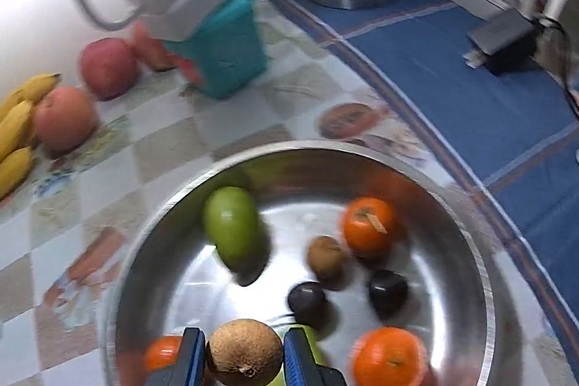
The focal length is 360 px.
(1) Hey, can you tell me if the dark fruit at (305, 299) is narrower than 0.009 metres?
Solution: No.
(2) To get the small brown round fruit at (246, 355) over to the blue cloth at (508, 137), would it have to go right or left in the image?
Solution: Right.
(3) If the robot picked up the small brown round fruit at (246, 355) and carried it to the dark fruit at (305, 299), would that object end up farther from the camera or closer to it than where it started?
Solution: Farther.
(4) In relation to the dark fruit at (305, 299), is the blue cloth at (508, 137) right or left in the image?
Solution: Right.
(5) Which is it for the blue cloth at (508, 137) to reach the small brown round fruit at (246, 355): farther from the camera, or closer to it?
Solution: Closer.
